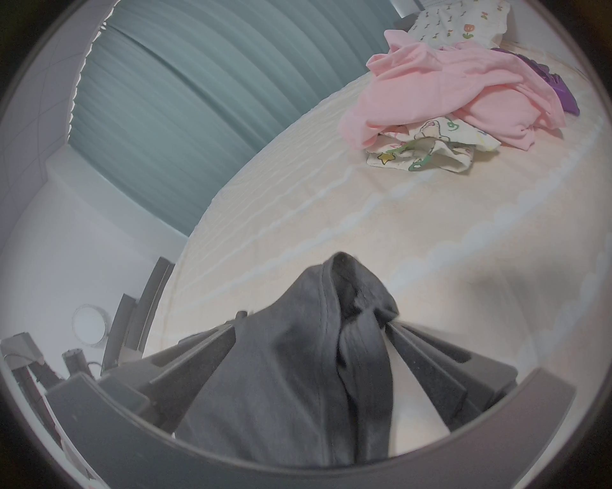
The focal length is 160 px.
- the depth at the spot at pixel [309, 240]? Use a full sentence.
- The spot at pixel [309, 240] appears at a camera distance of 7.4 in.
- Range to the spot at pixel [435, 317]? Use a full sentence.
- Seen from the camera, the spot at pixel [435, 317] lies at a depth of 3.0 in.
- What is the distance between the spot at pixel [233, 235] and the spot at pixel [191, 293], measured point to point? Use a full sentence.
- The distance of the spot at pixel [233, 235] from the spot at pixel [191, 293] is about 8.2 in.
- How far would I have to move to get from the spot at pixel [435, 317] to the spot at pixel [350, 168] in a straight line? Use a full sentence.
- A string stretched from the spot at pixel [435, 317] to the spot at pixel [350, 168] would measure 7.8 in.
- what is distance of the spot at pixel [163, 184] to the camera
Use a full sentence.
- The camera is separated from the spot at pixel [163, 184] by 58.4 in.
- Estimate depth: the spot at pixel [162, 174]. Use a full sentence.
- Looking through the camera, the spot at pixel [162, 174] is about 54.5 in away.
